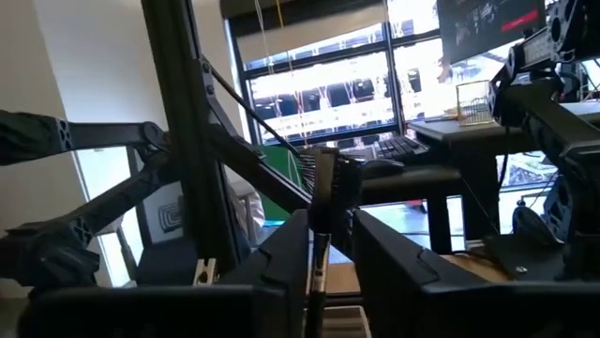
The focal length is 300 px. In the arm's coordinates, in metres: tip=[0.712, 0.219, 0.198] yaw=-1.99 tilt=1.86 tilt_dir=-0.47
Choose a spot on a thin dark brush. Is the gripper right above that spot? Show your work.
Thin dark brush: at (322, 203)
Spot straight below the gripper: (335, 220)
Offset right in the picture: about -0.003 m
Offset up in the picture: about -0.005 m (measured in the arm's xy plane; from this camera angle, the point appears above the landing spot)
Picture right, in the arm's axes = (cos(yaw), sin(yaw)) = (cos(-1.99), sin(-1.99)) = (-0.407, -0.913)
Picture up, in the arm's axes = (-sin(yaw), cos(yaw)) = (0.913, -0.407)
Move = offset right * picture right + offset up * picture up = -0.003 * (-0.407, -0.913) + (-0.005) * (0.913, -0.407) = (-0.003, 0.005) m
Goal = tip + move = (0.712, 0.219) + (-0.003, 0.005) = (0.709, 0.224) m
Length of the move = sqrt((-0.003)^2 + 0.005^2) = 0.006 m
Lined up (within 0.02 m)? 0.006 < 0.02, so yes
